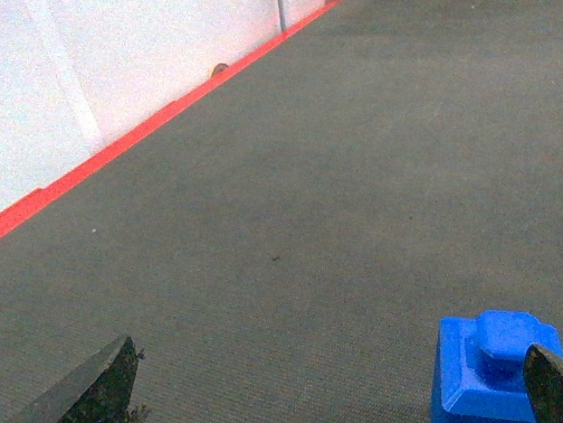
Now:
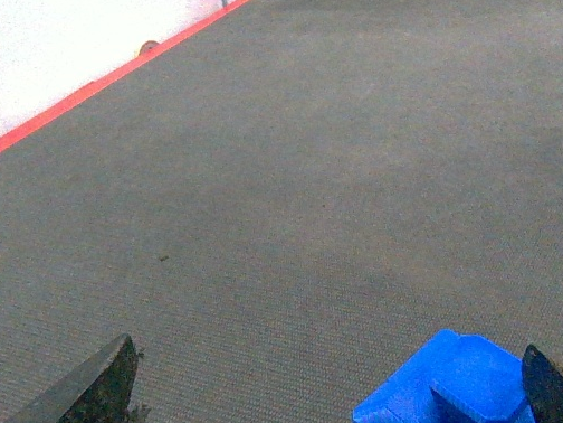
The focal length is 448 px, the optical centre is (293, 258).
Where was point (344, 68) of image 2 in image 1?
[409, 93]
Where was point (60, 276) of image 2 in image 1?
[188, 271]
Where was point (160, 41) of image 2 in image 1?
[230, 64]
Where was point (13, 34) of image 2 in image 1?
[117, 60]
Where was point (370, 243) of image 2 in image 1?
[457, 250]
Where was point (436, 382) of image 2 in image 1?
moved
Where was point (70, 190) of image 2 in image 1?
[179, 198]
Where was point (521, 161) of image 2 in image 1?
out of view
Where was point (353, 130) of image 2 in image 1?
[427, 150]
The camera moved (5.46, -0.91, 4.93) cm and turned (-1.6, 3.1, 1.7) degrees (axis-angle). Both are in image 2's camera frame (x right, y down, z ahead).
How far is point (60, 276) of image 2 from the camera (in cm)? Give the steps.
Same point in image 1: (188, 271)
Lens distortion: small
With the camera's turn undone = (188, 271) rotated by (1.6, -3.1, -1.7) degrees = (162, 262)
Disparity in x = 162 - 60 = 102 px
Pixels from centre = 162 - 293 = -131 px
Depth = (focal length * move right - pixels from centre * move ahead) / disparity = (448 * 5.46 - (-131) * 4.93) / 102 = (2446.08 - (-645.83)) / 102 = 3091.91 / 102 = 30.3 cm
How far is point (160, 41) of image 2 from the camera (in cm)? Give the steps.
Same point in image 1: (230, 64)
Lens distortion: small
With the camera's turn undone = (230, 64) rotated by (1.6, -3.1, -1.7) degrees = (198, 49)
Disparity in x = 198 - 160 = 38 px
Pixels from centre = 198 - 293 = -95 px
Depth = (focal length * move right - pixels from centre * move ahead) / disparity = (448 * 5.46 - (-95) * 4.93) / 38 = (2446.08 - (-468.35)) / 38 = 2914.43 / 38 = 76.7 cm
